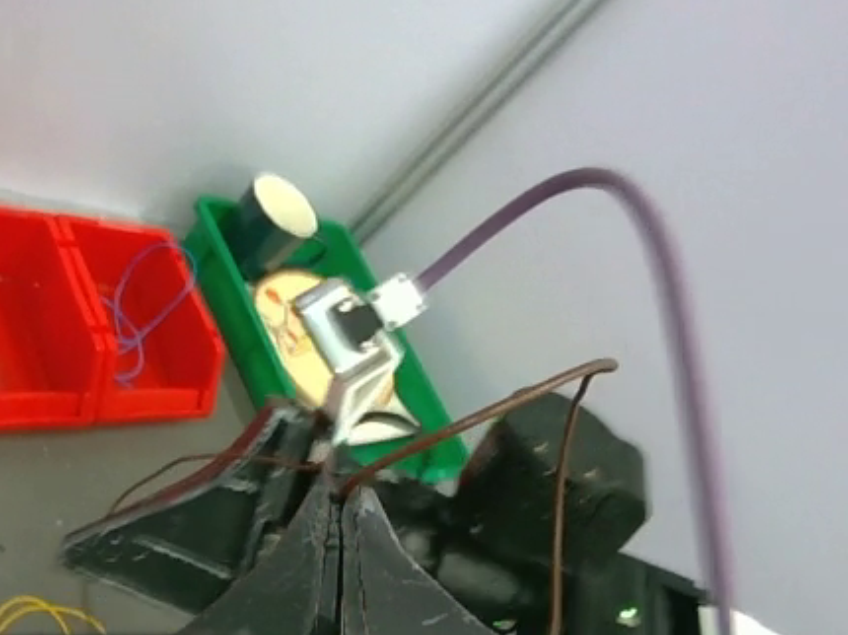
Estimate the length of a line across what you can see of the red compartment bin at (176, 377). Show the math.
Physical span ≈ 18.5 cm
Edge pixels: (129, 224), (167, 418)
Span in pixels = √((167 − 129)² + (418 − 224)²) = 198 px
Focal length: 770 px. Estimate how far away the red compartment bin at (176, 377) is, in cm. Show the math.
Depth = focal length × physical span / span in pixels = 770 × 18.5 / 198 = 71.9 cm
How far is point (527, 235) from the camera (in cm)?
90.2
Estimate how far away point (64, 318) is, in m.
0.629
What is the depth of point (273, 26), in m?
0.726
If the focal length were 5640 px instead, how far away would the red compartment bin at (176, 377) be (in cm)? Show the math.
Depth = focal length × physical span / span in pixels = 5640 × 18.5 / 198 = 527.0 cm
